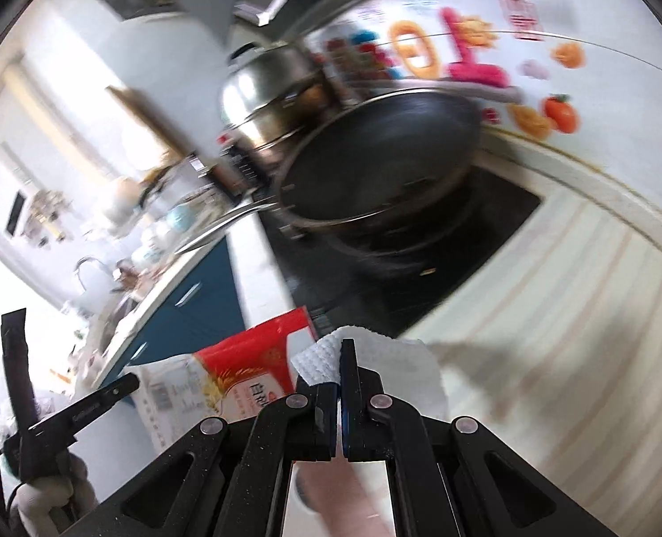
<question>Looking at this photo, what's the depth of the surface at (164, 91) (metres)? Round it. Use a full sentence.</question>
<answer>The camera sees the surface at (164, 91) at a depth of 0.61 m.</answer>
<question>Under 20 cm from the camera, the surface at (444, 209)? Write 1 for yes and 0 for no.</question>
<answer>0</answer>
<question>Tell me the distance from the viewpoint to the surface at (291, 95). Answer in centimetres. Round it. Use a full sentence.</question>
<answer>From where the picture was taken, the surface at (291, 95) is about 50 cm away.</answer>
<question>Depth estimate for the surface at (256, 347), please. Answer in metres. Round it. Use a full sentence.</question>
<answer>Seen from the camera, the surface at (256, 347) lies at a depth of 0.27 m.</answer>
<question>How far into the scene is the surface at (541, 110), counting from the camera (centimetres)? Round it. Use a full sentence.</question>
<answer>Measured from the camera, the surface at (541, 110) is 27 cm away.</answer>
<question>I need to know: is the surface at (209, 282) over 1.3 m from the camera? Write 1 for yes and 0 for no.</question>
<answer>0</answer>
